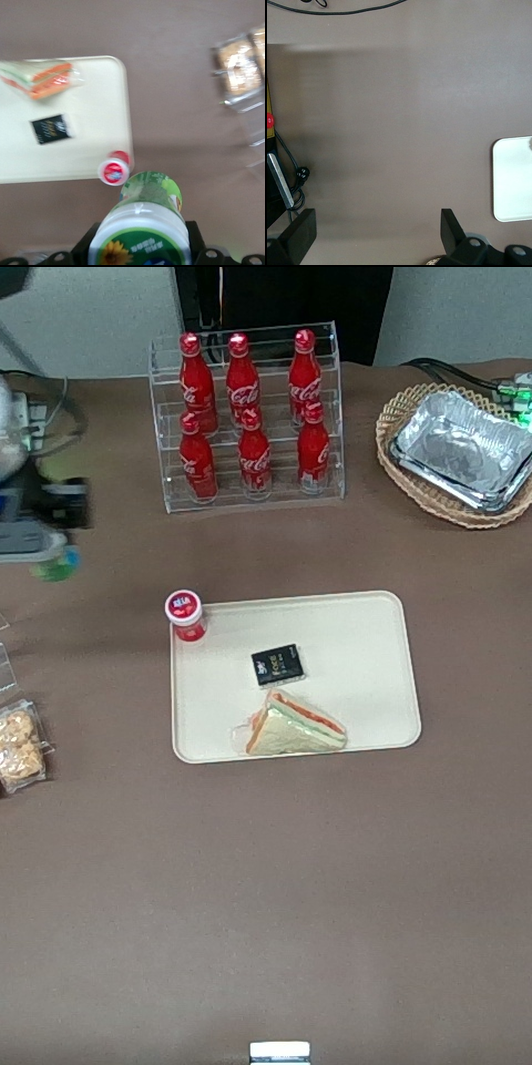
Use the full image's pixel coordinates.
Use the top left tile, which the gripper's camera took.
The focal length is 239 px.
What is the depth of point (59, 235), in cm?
60.5
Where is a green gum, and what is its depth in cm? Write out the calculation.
Position in the image: (139, 244)
Edge pixels: (96, 234), (188, 234)
Span in pixels = 188 − 96 = 92 px
Actual span ≈ 4.7 cm
Distance from the camera = focal length × actual span ÷ span in pixels = 239 × 4.7 ÷ 92 = 12.2 cm
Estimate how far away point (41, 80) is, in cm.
43.6
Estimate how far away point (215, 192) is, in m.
0.584
